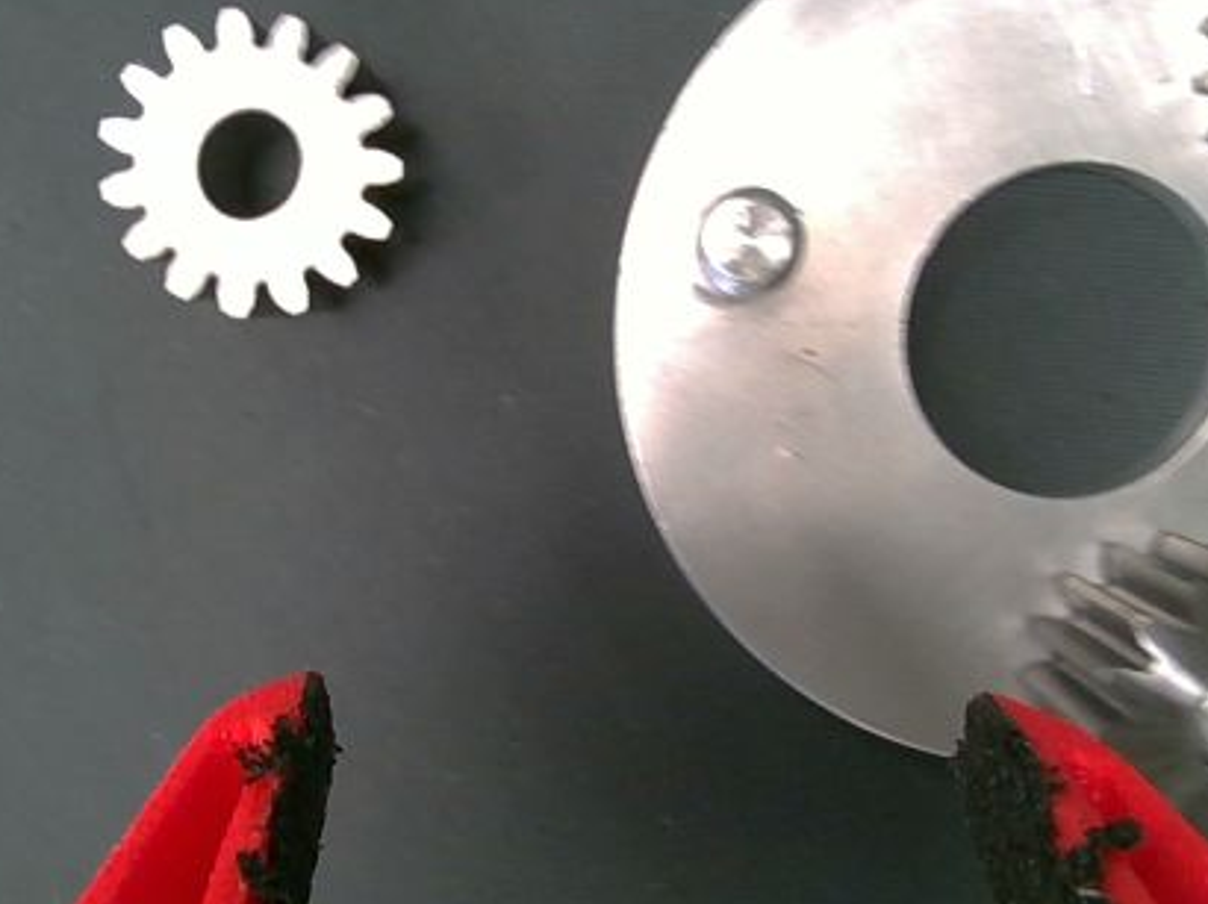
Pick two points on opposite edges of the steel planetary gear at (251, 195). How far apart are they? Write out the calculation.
Physical size ≈ 3.9 cm
Edges: (251, 25), (251, 310)
Size in pixels = 310 - 25 = 285 px
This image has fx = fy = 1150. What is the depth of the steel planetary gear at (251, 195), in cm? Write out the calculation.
Distance from the camera = focal length × physical size / size in pixels = 1150 × 3.9 / 285 = 15.7 cm
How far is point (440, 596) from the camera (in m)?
0.18
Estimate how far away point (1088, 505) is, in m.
0.17
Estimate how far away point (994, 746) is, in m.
0.09
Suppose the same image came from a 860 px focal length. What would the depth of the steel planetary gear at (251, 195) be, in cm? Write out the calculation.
Distance from the camera = focal length × physical size / size in pixels = 860 × 3.9 / 285 = 11.8 cm
